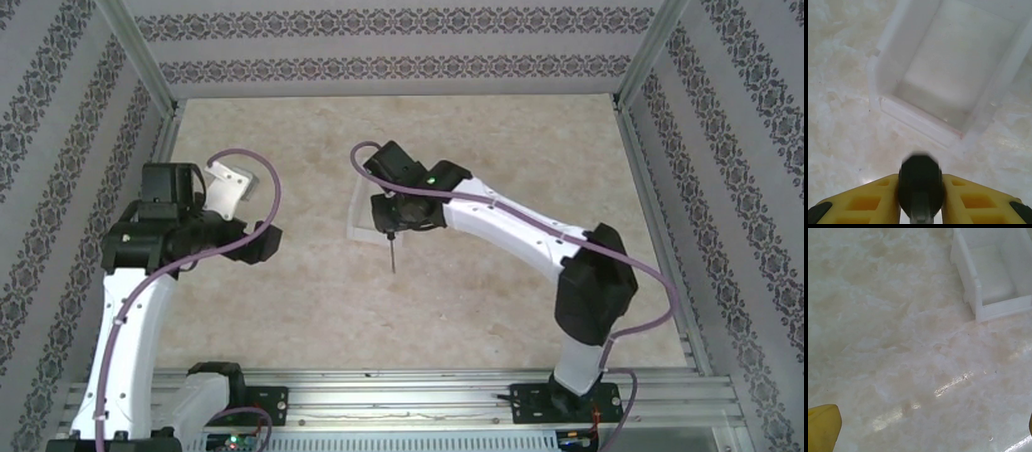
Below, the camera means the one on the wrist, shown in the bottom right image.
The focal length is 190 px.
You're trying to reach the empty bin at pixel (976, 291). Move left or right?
Right.
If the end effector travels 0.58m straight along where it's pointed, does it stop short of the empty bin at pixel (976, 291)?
Nope.
